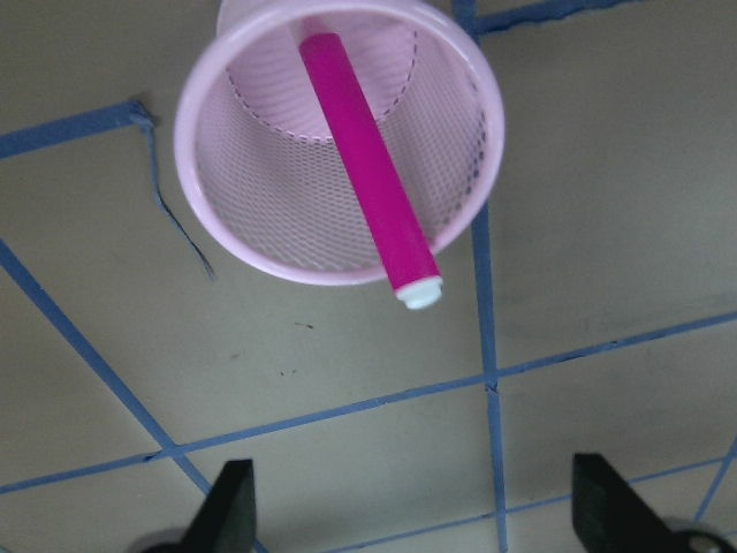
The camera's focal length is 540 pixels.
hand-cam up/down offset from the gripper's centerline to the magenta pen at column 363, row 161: Up 9 centimetres
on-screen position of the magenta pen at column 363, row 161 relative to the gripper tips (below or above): Above
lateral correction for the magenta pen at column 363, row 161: Left
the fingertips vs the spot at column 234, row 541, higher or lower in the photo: Higher
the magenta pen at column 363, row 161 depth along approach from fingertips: 1 centimetre
